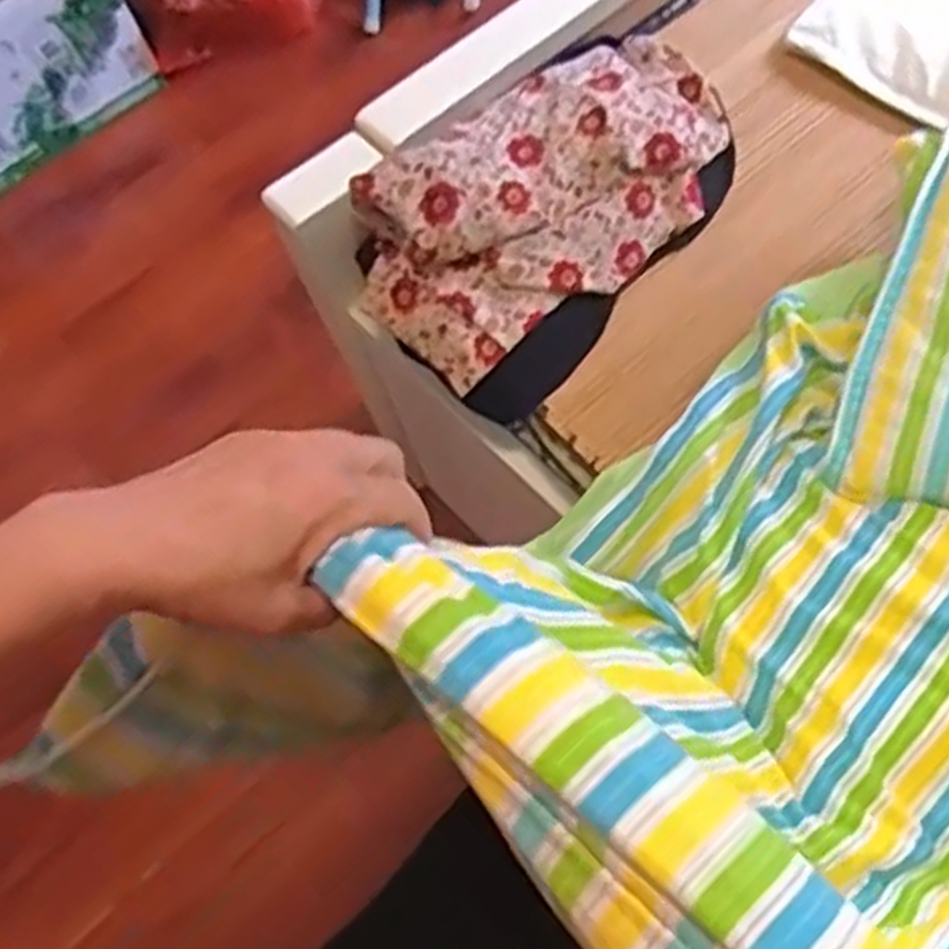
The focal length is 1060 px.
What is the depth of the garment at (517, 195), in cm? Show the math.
Edge pixels: (371, 316), (708, 82)
Real size ≈ 32.7 cm
Apparent size = √((708 − 371)² + (316 − 82)²) = 410 px
Distance from the camera = focal length × real size / apparent size = 1060 × 32.7 / 410 = 84.5 cm
